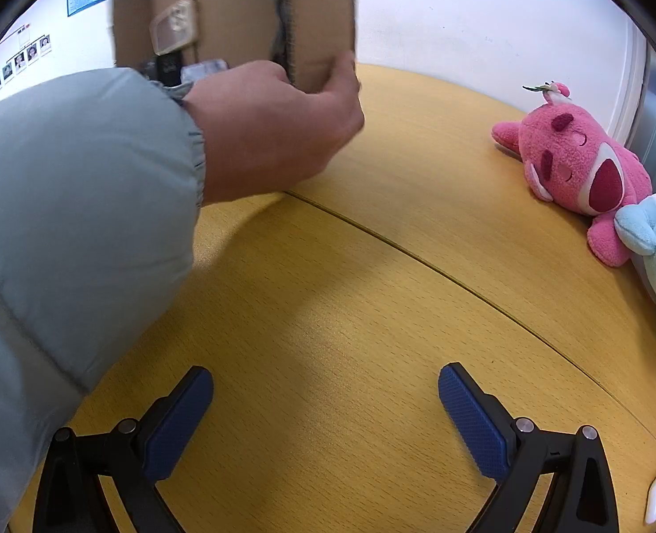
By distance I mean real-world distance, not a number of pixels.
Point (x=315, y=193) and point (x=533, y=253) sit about 176 mm from each other.
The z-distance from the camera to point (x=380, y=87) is 476 mm.
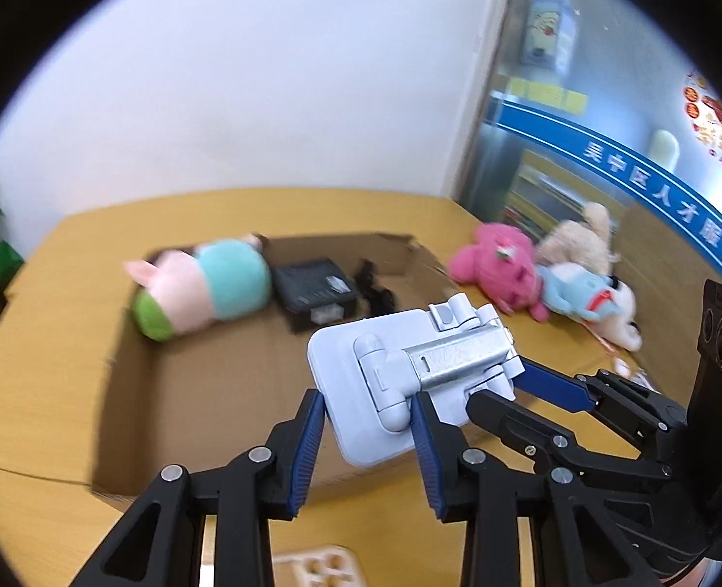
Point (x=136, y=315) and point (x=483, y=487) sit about 369 mm from each other.
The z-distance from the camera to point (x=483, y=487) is 58 mm.
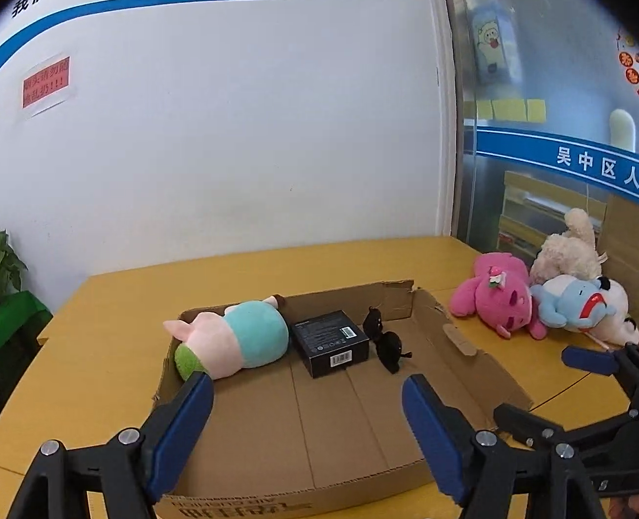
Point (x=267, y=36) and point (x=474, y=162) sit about 841 mm from each other.
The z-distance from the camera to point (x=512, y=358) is 454 mm.
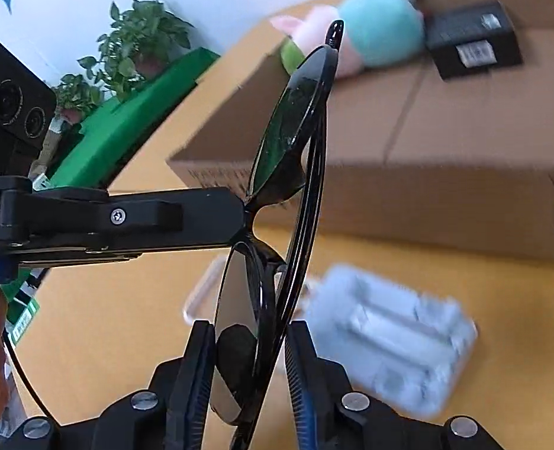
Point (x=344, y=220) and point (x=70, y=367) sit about 378 mm from each other.
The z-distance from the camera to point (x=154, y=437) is 67 mm.
